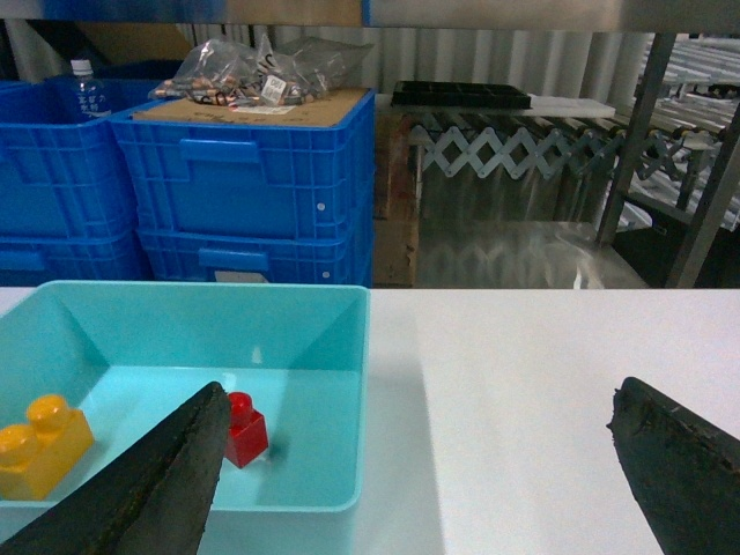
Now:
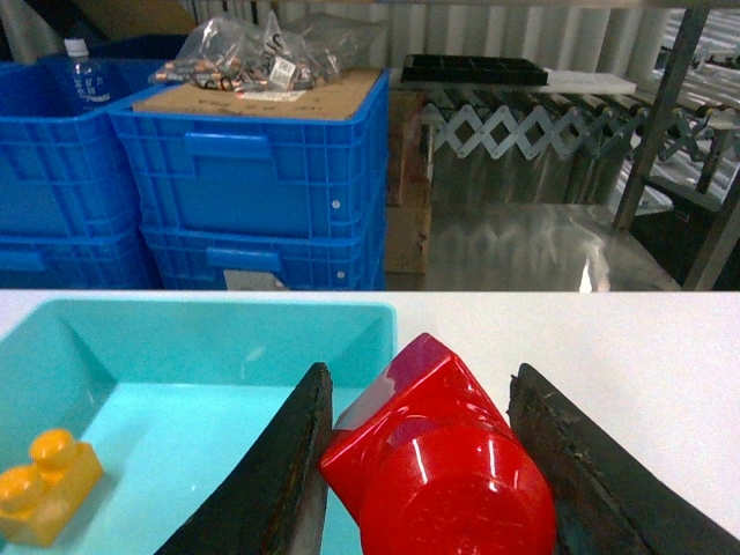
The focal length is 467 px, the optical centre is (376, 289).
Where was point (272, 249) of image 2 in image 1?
[260, 249]
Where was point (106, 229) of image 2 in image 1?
[104, 230]
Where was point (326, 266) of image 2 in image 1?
[312, 266]
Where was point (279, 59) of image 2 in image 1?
[270, 77]
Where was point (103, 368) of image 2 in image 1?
[97, 350]
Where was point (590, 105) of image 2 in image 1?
[572, 128]
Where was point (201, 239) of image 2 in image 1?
[194, 241]
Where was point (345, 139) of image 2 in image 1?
[329, 144]
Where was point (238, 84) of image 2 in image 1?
[232, 100]
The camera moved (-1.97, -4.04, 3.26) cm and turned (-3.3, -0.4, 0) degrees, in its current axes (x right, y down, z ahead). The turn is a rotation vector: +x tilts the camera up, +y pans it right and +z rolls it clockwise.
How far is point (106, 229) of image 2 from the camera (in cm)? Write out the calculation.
In image 1: (104, 230)
Lens distortion: small
Corrected for the turn = (104, 230) rotated by (3.3, 0.4, 0) degrees = (106, 203)
Disparity in y = 203 − 229 = -26 px
Pixels from centre = 203 − 289 = -86 px
Depth = (focal length × move down − pixels from centre × move ahead) ÷ disparity = (467 × (-4.04) − (-86) × 3.26) ÷ (-26) = (-1886.68 − (-280.36)) ÷ (-26) = -1606.32 ÷ (-26) = 61.8 cm
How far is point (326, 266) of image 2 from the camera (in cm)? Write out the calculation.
In image 1: (312, 266)
Lens distortion: small
Corrected for the turn = (312, 266) rotated by (3.3, 0.4, 0) degrees = (315, 239)
Disparity in y = 239 − 266 = -27 px
Pixels from centre = 239 − 289 = -50 px
Depth = (focal length × move down − pixels from centre × move ahead) ÷ disparity = (467 × (-4.04) − (-50) × 3.26) ÷ (-27) = (-1886.68 − (-163)) ÷ (-27) = -1723.68 ÷ (-27) = 63.8 cm
